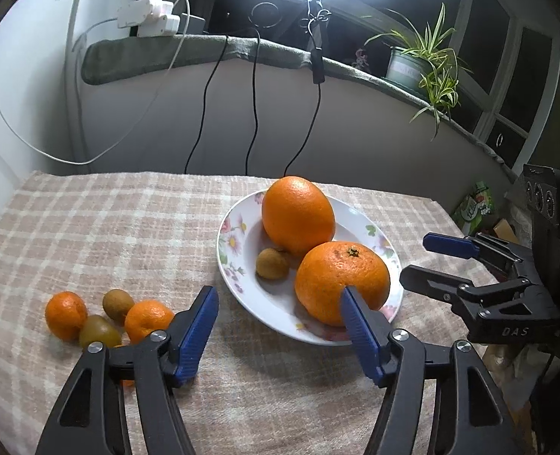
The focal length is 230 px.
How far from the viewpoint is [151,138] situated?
1.231 feet

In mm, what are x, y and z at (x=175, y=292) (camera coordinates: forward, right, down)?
(173, -87, 54)

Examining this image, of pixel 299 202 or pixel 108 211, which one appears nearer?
pixel 299 202

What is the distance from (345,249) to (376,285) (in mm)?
35

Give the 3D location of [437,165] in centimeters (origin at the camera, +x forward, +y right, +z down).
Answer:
(54.3, 45.7, -18.2)

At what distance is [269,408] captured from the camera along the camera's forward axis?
4.79 inches

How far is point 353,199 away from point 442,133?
400mm

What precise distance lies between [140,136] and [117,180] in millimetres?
171

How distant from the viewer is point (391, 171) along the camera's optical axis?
1.751 feet

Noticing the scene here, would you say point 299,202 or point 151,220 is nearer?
point 299,202

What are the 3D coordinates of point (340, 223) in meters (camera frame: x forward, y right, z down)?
(0.261, 0.069, -0.004)

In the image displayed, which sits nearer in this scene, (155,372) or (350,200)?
(155,372)

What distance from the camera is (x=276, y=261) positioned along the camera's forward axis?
189 mm

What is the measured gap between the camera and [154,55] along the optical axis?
269 millimetres

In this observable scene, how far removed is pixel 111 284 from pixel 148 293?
0.037 meters

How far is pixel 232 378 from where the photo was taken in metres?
0.133

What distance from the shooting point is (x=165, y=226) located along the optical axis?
221 millimetres

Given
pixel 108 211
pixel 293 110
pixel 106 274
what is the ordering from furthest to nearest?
pixel 293 110 > pixel 108 211 > pixel 106 274

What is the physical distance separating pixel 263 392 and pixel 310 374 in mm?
38

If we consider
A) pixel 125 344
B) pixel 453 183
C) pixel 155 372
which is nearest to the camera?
pixel 155 372

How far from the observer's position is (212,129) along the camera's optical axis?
0.391 m

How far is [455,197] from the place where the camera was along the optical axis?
0.658m

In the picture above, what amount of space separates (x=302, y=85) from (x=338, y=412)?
0.458 metres
